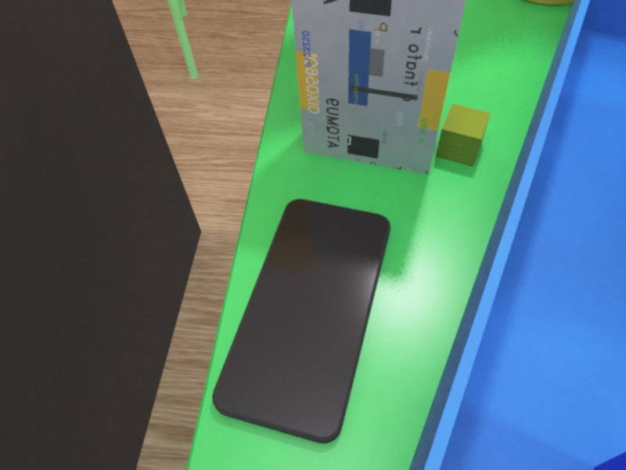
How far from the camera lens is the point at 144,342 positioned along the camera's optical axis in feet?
3.52

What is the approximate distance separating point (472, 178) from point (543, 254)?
0.256 ft

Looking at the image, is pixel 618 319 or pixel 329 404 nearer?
pixel 329 404

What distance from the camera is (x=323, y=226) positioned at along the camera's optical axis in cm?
35.9

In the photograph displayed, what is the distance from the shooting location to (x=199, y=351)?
121.3cm

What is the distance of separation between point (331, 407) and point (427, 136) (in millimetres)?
193

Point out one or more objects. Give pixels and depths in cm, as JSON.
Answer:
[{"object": "block", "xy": [462, 135], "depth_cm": 37.4}]

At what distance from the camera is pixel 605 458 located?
0.894 feet

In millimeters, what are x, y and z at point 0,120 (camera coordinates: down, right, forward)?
(-136, -371, 615)

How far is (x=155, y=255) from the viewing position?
110.3 cm

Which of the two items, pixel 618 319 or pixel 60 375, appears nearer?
pixel 618 319

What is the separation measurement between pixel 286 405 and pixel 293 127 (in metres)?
0.23

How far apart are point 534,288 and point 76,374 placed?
73.4 cm

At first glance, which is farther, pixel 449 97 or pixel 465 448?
pixel 449 97

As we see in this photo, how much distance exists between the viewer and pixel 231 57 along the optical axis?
1.83m

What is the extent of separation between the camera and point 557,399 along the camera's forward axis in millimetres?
291

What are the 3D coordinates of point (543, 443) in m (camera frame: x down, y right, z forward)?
(0.112, 0.124, 0.278)

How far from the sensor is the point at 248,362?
0.31 m
